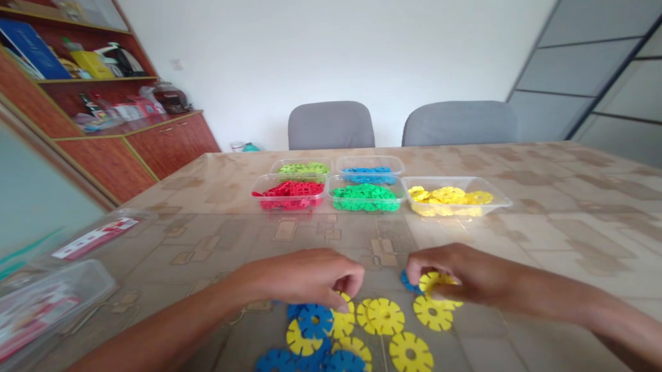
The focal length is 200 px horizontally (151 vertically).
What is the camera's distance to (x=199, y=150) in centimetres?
158.3

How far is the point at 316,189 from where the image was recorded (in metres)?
0.426

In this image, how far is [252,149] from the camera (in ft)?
5.820

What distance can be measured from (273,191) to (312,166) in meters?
0.150

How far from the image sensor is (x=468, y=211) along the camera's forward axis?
383 millimetres

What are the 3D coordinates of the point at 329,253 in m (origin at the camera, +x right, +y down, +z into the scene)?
(-0.003, 0.105, 0.258)

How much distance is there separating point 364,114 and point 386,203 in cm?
67.4

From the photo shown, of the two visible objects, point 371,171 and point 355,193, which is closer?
point 355,193

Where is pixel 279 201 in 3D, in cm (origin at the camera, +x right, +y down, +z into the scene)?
(-10.7, 4.0, 42.3)

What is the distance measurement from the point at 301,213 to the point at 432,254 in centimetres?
26.1

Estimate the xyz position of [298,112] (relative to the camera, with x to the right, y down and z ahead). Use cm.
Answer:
(-15.7, -47.0, 91.7)

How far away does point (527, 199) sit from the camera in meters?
0.442

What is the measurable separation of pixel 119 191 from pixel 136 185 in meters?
0.148

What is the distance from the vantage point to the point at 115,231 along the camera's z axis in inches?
15.84

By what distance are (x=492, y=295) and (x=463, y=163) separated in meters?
0.502

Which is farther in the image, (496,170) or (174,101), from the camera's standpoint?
(174,101)

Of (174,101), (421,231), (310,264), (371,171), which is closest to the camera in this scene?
(310,264)

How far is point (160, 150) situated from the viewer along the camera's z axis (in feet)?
4.095

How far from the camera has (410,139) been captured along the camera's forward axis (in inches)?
29.90

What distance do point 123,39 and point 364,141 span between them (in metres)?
1.790

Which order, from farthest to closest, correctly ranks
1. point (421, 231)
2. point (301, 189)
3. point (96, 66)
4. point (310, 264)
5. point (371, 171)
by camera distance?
1. point (96, 66)
2. point (371, 171)
3. point (301, 189)
4. point (421, 231)
5. point (310, 264)

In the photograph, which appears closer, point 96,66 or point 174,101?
point 96,66

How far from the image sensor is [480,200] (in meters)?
0.397
